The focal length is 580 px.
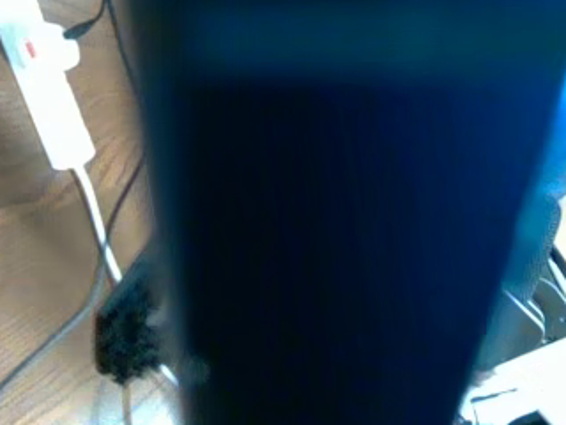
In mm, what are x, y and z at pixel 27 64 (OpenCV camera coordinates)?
(-268, -154, 587)

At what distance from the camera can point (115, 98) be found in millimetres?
806

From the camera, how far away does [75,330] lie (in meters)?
0.568

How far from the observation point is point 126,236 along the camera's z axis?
714mm

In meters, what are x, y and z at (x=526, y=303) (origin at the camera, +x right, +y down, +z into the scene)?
(0.110, 0.041, 0.264)

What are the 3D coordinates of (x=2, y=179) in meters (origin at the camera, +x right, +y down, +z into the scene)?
(-0.269, -0.031, 0.539)

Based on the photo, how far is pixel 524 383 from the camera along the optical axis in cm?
31.2

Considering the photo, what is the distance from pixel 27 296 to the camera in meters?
0.522

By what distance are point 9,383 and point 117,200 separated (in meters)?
0.297

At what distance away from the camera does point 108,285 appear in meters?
0.650

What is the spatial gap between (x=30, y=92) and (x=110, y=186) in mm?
158

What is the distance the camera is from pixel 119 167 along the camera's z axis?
756 millimetres

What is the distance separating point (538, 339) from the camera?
0.264m

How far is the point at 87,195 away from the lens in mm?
657
